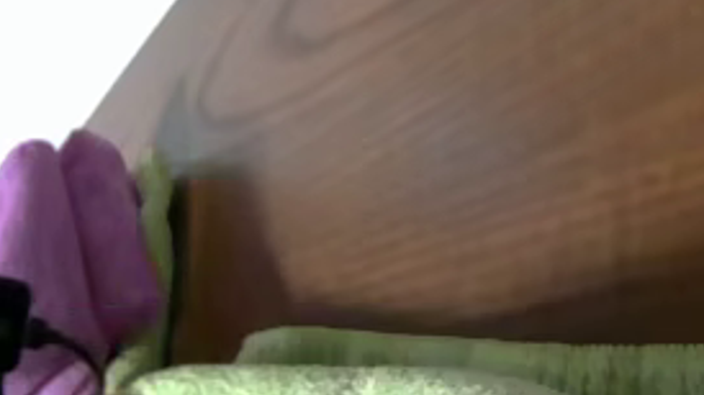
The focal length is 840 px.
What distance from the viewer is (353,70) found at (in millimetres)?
343

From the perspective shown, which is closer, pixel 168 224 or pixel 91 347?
pixel 91 347

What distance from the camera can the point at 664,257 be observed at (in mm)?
181

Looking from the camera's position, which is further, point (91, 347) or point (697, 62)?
point (91, 347)

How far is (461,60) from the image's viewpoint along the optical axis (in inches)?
10.72

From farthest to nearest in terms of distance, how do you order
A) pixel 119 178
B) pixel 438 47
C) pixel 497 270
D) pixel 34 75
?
pixel 34 75 > pixel 119 178 > pixel 438 47 > pixel 497 270

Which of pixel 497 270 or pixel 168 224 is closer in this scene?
pixel 497 270

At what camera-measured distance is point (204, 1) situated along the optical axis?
54.5 centimetres

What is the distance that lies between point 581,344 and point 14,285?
0.920 ft

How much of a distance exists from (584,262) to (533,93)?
0.056m

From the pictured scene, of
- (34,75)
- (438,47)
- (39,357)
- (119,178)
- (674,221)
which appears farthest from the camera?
(34,75)

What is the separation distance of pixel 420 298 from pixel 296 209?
112 mm

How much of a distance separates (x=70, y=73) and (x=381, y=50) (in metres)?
0.593

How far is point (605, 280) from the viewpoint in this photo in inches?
7.74

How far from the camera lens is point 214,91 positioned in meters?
0.501

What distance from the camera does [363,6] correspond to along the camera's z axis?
34.4 cm

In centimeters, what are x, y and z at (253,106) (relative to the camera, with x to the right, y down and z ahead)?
(-4.7, -4.5, 44.0)

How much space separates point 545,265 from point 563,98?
0.149 ft

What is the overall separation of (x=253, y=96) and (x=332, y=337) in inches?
6.82

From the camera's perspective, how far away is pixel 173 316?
19.88 inches

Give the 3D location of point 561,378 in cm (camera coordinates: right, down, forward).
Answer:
(5.1, 4.4, 19.8)

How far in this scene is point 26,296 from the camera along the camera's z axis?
40.0cm

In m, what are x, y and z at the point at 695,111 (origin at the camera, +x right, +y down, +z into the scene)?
(0.077, -0.020, 0.179)
